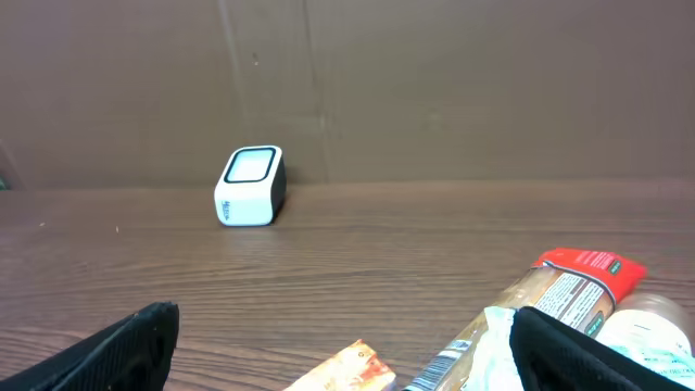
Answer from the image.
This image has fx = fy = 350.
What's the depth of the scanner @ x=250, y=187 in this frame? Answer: 0.52 meters
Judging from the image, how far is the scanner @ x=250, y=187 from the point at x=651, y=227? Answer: 0.53 meters
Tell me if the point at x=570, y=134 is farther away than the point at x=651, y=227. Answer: yes
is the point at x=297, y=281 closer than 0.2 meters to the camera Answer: no
